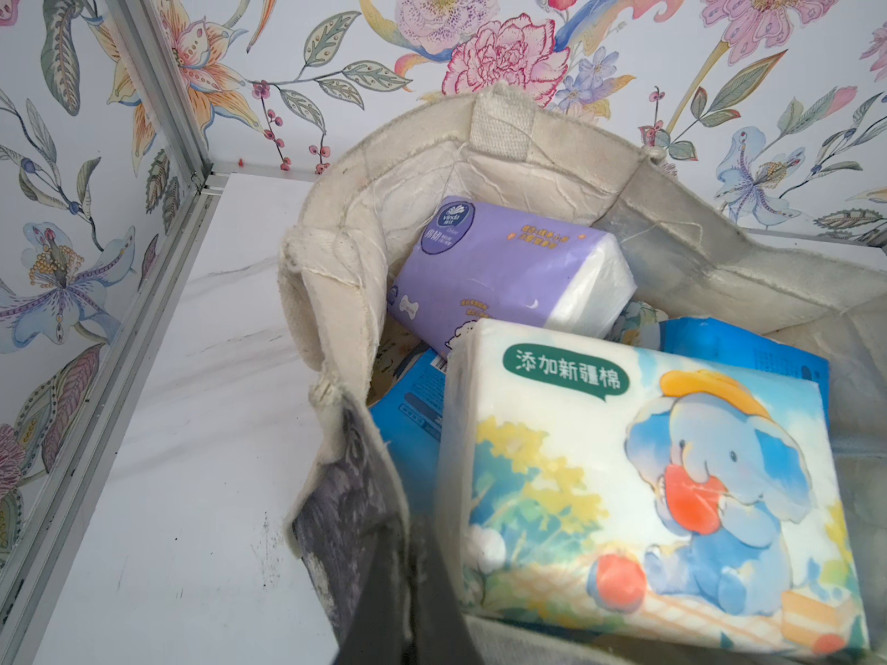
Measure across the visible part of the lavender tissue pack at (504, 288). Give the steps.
Real span ≈ 12.0 cm
Edge pixels: (404, 265), (617, 315)
Apparent span = √((617 − 404)² + (315 − 265)²) = 219 px
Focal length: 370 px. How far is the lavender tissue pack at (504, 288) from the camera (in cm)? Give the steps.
Distance = focal length × real span / apparent span = 370 × 12.0 / 219 = 20.3 cm
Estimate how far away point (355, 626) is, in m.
0.063
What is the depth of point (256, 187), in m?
0.555
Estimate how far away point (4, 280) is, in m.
0.330
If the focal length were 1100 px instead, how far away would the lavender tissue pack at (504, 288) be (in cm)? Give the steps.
Distance = focal length × real span / apparent span = 1100 × 12.0 / 219 = 60.3 cm
